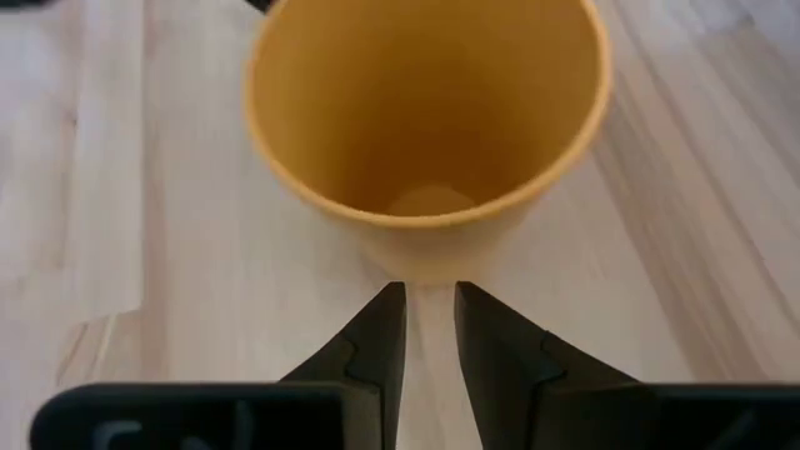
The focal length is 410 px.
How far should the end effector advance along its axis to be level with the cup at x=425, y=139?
7.6 centimeters
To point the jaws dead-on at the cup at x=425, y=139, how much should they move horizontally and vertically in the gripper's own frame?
right 0.1 centimeters; up 3.1 centimeters
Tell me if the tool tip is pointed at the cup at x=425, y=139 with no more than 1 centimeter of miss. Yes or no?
no
